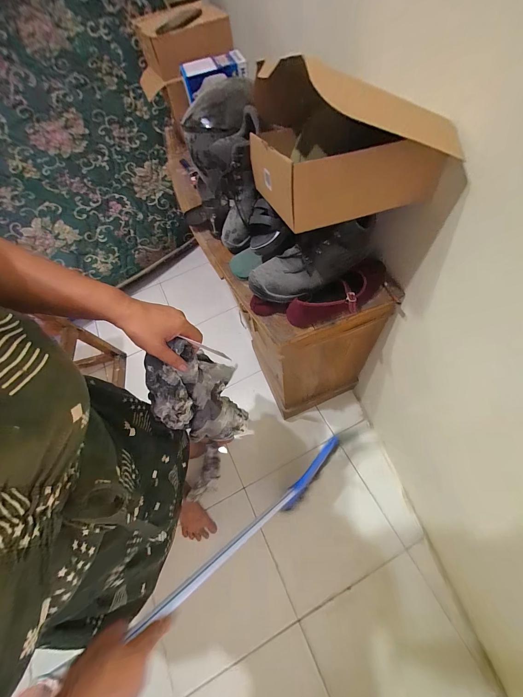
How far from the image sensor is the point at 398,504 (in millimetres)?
851

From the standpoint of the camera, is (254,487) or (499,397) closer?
(499,397)

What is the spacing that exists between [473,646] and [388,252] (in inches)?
39.83

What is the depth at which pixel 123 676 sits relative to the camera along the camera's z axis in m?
0.268

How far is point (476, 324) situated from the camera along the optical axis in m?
0.525

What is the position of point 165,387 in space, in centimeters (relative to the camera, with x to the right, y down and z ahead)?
(-16.4, 6.6, 45.1)

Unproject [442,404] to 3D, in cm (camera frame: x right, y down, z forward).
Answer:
(44.2, 13.8, 64.6)

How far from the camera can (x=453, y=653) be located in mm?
677

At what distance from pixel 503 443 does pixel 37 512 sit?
783 mm

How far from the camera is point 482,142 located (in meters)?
0.546

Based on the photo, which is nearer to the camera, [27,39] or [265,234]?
[265,234]

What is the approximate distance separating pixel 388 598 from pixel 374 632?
9.4cm

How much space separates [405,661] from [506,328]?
0.894 m

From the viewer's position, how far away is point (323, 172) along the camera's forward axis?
37.9 cm

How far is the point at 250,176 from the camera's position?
22.55 inches

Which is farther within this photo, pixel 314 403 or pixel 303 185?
pixel 314 403

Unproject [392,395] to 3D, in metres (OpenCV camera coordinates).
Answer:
(0.400, 0.144, 0.804)

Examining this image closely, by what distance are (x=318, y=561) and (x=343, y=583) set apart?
0.293 feet

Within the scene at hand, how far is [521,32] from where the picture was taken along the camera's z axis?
1.286 feet

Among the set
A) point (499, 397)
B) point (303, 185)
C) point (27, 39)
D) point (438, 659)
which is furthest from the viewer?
point (27, 39)

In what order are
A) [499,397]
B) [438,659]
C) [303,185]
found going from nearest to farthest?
[303,185]
[499,397]
[438,659]

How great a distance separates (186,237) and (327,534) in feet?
4.662

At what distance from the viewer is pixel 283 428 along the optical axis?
1049 mm
